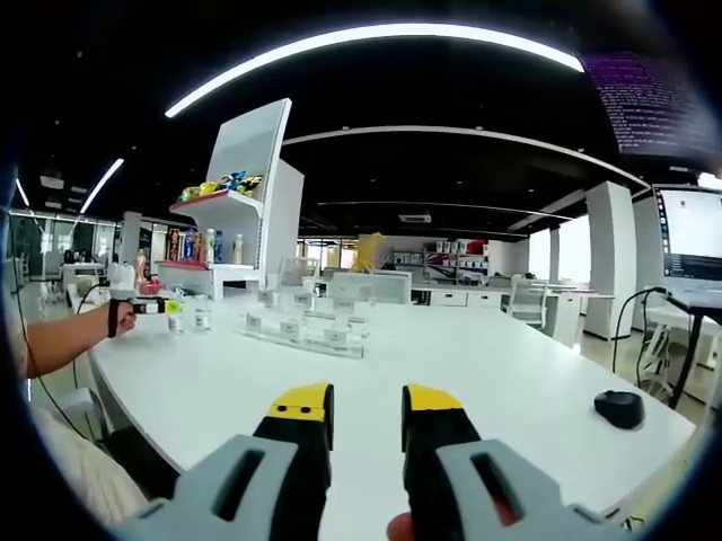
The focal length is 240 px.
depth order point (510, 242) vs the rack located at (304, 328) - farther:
point (510, 242)
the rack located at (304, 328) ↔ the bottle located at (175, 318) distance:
0.313 m
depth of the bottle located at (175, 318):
0.397 m
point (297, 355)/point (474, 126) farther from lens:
point (474, 126)
